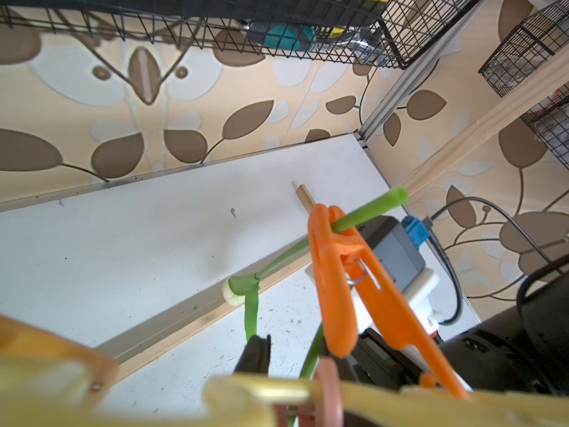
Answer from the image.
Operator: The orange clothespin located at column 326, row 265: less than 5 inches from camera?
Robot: yes
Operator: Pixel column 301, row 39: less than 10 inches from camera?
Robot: yes
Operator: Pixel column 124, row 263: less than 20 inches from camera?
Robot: yes
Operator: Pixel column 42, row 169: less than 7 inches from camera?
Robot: no
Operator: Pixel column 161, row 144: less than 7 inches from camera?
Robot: no
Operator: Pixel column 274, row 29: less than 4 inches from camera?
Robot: no
